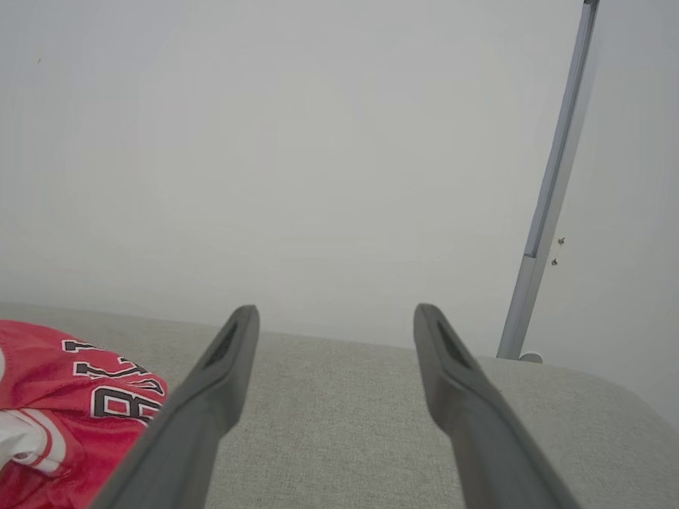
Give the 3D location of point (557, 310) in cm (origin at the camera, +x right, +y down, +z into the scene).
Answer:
(40.3, 10.4, 72.5)

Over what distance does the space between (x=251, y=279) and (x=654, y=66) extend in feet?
2.344

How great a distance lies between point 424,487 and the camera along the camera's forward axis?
0.970ft

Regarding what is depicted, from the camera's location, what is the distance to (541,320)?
732mm

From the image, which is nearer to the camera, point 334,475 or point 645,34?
point 334,475

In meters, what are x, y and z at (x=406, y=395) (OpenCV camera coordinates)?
(0.069, 0.146, 0.401)

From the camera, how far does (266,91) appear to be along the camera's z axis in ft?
1.816

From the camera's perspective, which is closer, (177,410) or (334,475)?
(177,410)

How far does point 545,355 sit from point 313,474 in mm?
622

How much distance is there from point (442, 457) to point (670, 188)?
2.085 feet

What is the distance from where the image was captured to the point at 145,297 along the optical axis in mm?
661

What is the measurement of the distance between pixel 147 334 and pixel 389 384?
297mm

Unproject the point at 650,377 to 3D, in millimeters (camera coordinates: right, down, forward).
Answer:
(612, 243, 764)

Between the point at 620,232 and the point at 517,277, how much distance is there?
0.216m

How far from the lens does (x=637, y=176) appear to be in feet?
2.110

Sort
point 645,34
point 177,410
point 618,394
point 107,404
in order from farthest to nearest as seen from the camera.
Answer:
point 645,34, point 618,394, point 107,404, point 177,410

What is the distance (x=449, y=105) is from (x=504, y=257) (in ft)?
0.831

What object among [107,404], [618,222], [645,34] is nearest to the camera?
[107,404]

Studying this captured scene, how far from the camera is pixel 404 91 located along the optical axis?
551 millimetres

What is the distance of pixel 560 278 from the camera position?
706mm

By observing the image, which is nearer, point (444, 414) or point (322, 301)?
point (444, 414)

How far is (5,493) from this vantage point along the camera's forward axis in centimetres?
21.5

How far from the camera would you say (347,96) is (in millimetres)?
554
